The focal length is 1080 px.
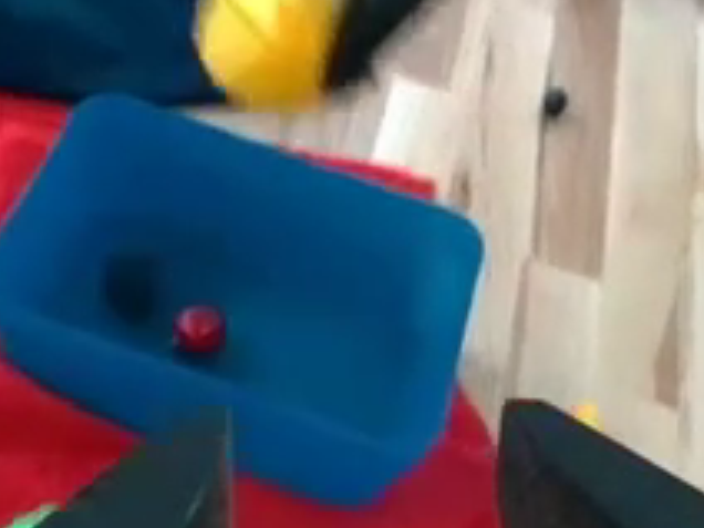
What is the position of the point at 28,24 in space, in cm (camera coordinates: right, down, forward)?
(-16.7, -12.3, 54.6)

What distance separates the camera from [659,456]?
0.520m

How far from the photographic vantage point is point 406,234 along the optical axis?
489mm

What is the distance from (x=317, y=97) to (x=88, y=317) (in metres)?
0.234

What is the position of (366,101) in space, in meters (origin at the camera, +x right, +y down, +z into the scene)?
(0.007, -0.092, 0.611)

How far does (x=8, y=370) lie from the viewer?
42.7 cm

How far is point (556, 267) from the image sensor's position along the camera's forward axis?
1.884 ft

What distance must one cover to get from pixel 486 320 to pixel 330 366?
8.9cm

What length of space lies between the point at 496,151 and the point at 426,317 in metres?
0.149

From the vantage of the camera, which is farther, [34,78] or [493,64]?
[493,64]

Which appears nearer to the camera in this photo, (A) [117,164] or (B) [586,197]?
(A) [117,164]

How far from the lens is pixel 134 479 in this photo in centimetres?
8.4

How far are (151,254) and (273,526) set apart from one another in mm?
143

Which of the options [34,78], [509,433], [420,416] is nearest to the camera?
[509,433]

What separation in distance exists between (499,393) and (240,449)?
144 mm

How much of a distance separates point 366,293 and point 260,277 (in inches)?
2.02

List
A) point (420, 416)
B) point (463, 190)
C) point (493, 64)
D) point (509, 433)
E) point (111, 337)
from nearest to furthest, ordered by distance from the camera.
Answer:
point (509, 433), point (420, 416), point (111, 337), point (463, 190), point (493, 64)

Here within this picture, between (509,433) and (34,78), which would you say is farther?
(34,78)

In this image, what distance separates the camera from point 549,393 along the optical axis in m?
0.524

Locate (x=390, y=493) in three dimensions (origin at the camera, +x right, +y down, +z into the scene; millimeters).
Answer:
(16, 98, 461)

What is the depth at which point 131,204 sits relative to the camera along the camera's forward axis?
499 millimetres

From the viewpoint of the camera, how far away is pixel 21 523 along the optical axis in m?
0.379

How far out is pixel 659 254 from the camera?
1.965 ft
